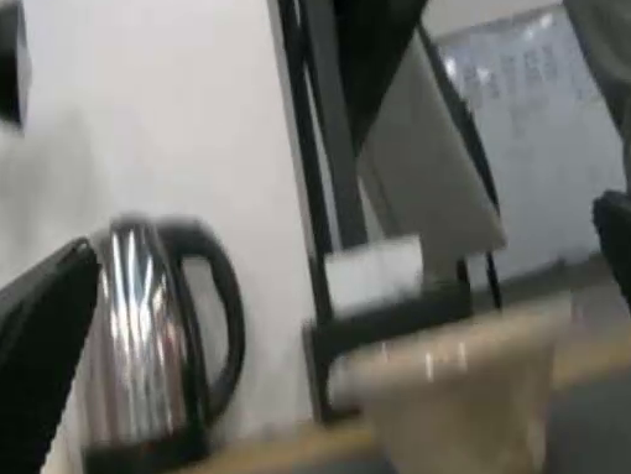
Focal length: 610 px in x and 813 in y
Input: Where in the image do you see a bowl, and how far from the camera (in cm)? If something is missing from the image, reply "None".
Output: (458, 402), 29.7 centimetres
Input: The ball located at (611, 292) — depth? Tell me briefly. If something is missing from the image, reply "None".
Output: None
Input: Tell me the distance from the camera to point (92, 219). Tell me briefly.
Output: Estimated at 83.1 centimetres.
